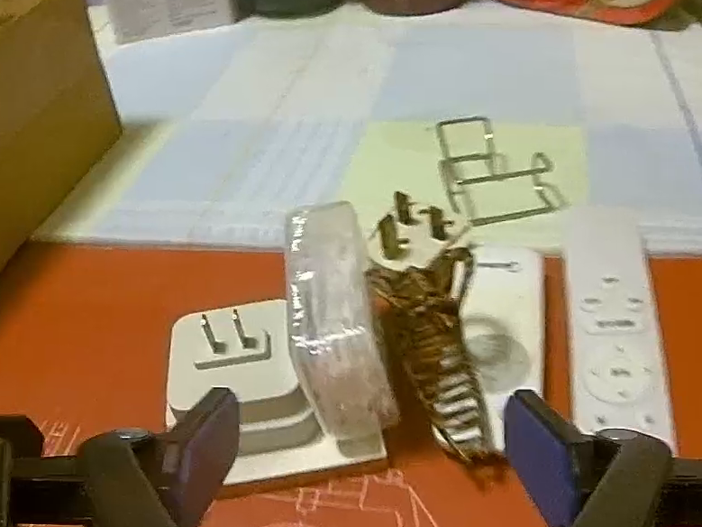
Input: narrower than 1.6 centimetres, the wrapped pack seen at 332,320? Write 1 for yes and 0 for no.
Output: 0
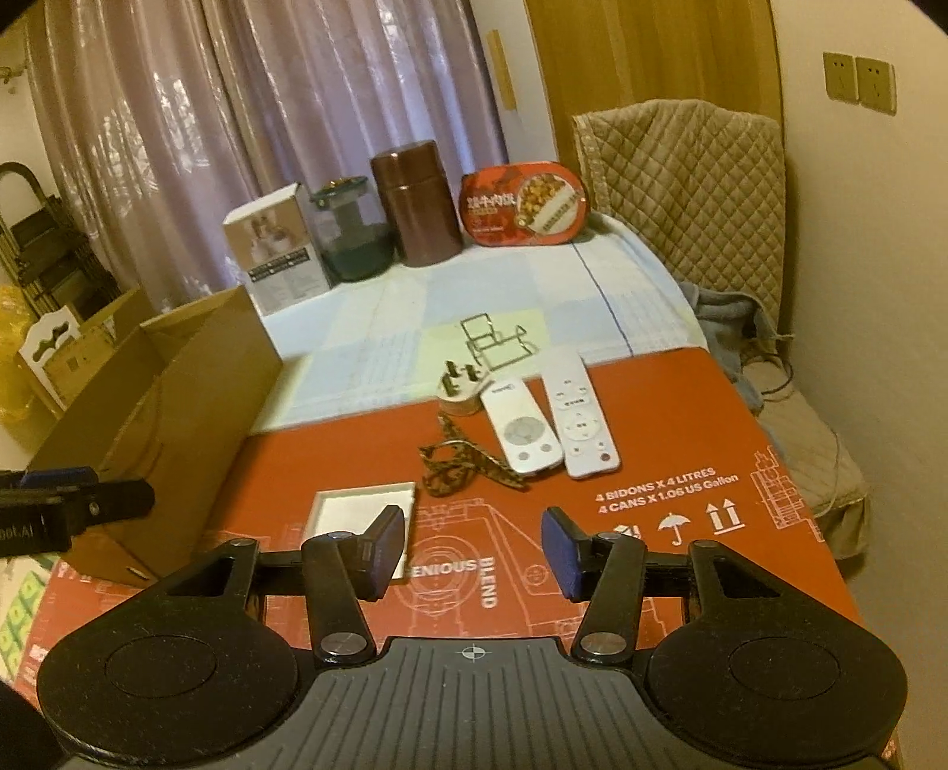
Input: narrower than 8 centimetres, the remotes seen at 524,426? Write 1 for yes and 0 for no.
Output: 1
